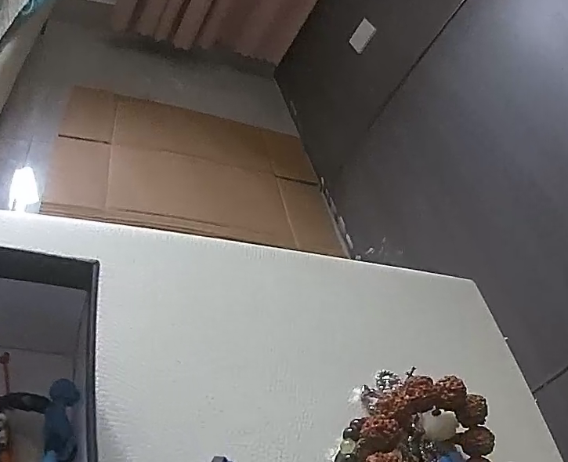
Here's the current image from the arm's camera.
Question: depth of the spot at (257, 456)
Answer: 18.9 centimeters

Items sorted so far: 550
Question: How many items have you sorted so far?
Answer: I have sorted 550 items so far.

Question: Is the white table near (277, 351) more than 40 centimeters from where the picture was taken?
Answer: Nope

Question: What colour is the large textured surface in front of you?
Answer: White.

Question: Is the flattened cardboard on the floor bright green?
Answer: No, it's brown.

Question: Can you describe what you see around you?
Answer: I'm looking over a white textured surface with a bracelet of rough reddish-brown beads on it. Beyond it, a flattened piece of cardboard lies on a grey floor, next to a dark panelled surface. There is a pinkish-brown curtain at the far end, and an opening at the lower left shows a small blue figure.

